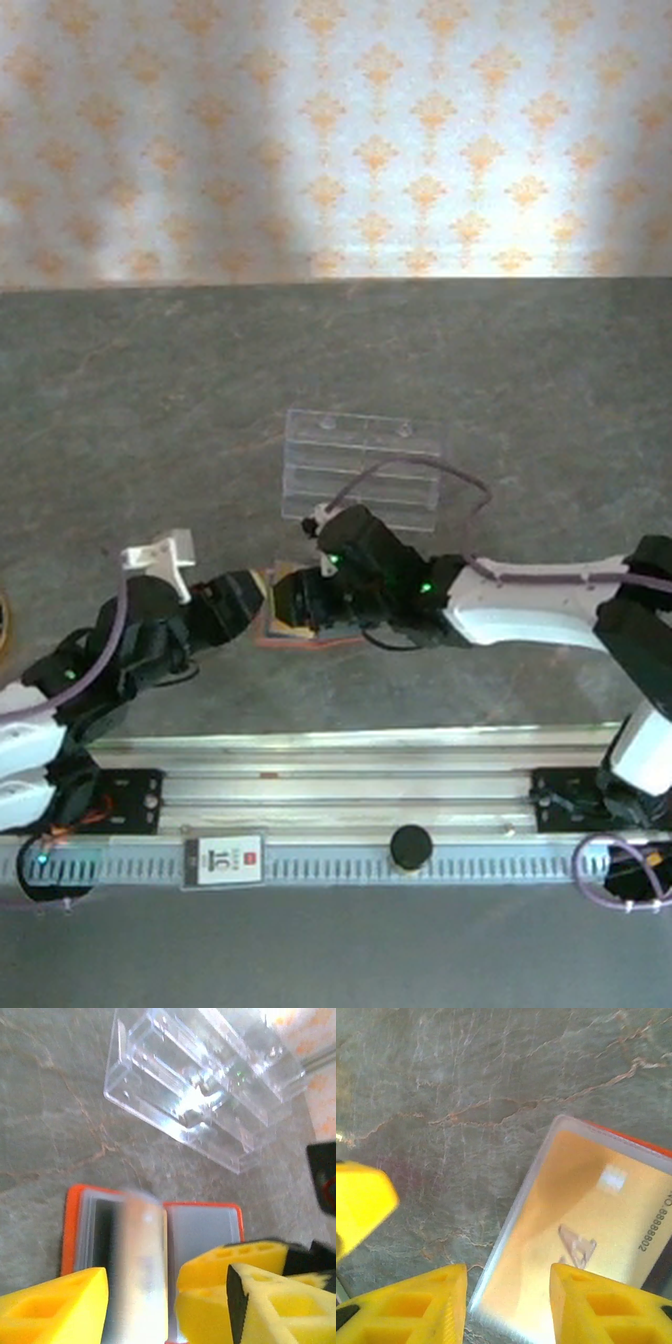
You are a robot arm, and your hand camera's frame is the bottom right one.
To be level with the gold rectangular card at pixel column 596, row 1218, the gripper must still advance 2.4 cm.
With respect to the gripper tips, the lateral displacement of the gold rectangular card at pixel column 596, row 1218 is 3.6 cm to the right.
